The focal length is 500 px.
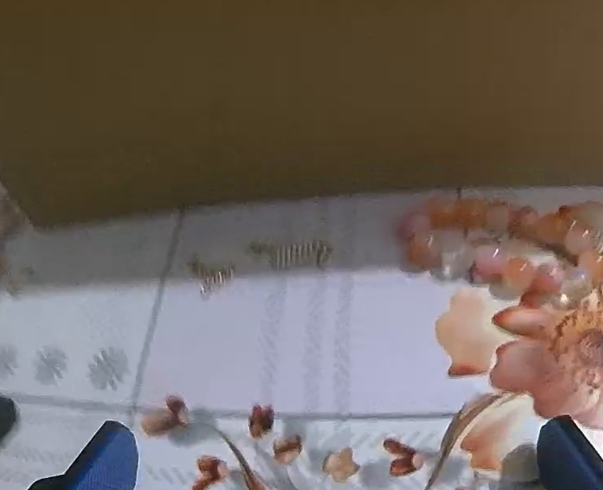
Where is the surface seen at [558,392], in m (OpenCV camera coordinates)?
(0.078, 0.044, 0.132)

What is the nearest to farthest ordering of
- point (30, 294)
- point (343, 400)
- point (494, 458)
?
point (494, 458)
point (343, 400)
point (30, 294)

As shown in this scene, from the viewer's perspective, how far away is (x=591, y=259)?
0.159 metres

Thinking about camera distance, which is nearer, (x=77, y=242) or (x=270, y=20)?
(x=270, y=20)

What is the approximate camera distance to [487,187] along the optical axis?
0.191m

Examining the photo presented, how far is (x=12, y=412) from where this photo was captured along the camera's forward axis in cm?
15.6

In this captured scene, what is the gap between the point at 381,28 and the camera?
143mm

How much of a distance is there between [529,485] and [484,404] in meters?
0.029

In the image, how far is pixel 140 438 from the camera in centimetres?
14.7

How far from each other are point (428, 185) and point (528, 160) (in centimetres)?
4.2

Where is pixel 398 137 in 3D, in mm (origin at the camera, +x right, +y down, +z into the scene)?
(35, -40, 178)

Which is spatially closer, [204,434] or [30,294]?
[204,434]

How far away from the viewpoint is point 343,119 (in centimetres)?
17.3

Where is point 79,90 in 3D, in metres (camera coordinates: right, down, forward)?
(-0.081, -0.057, 0.164)

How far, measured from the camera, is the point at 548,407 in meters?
0.130

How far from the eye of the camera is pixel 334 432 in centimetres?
13.9

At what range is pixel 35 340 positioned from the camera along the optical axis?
0.179 metres

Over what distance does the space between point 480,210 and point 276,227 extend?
0.079 meters

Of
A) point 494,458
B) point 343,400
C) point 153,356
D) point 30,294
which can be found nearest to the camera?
point 494,458

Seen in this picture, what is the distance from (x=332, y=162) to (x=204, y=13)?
0.077 meters

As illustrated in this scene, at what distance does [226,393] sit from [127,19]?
0.124 meters

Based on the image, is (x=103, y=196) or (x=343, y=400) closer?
(x=343, y=400)

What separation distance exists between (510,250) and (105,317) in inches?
6.04
